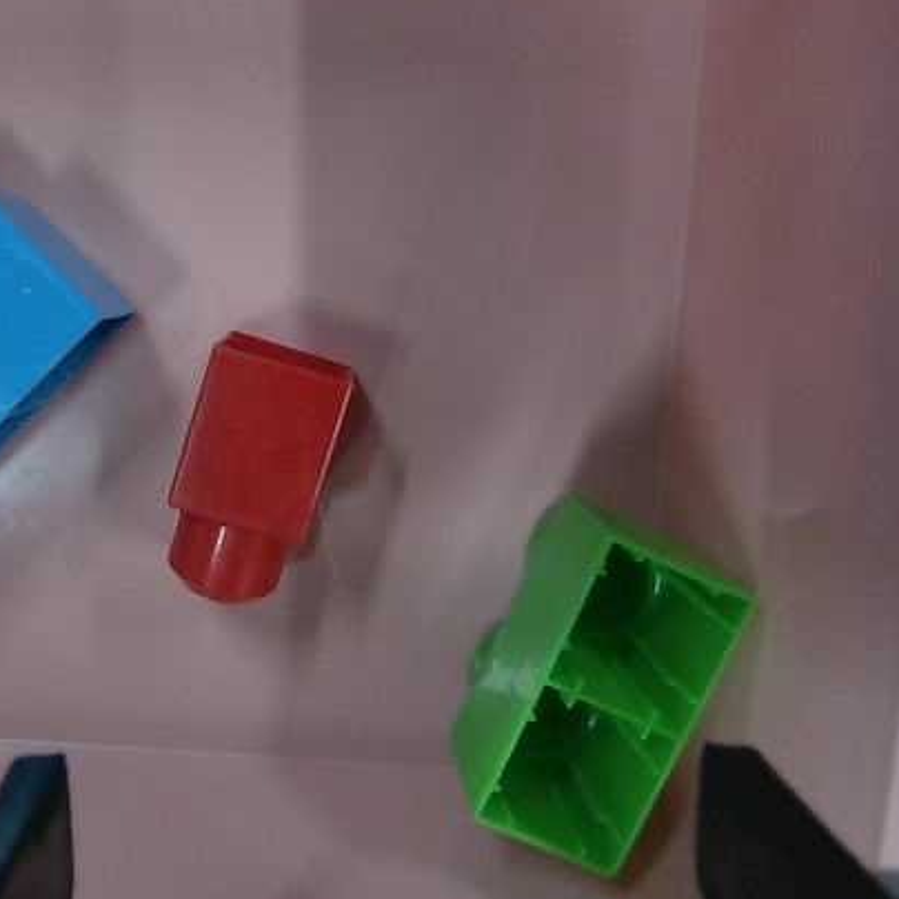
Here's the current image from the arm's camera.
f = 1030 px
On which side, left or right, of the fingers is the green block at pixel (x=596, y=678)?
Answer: right
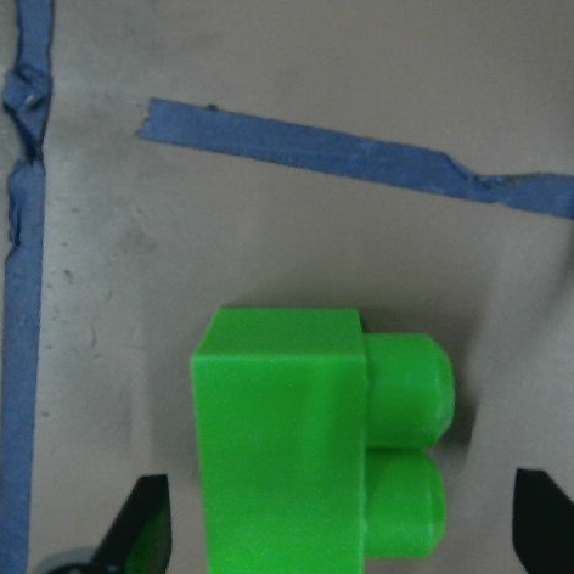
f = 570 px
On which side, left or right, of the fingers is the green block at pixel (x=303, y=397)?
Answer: left
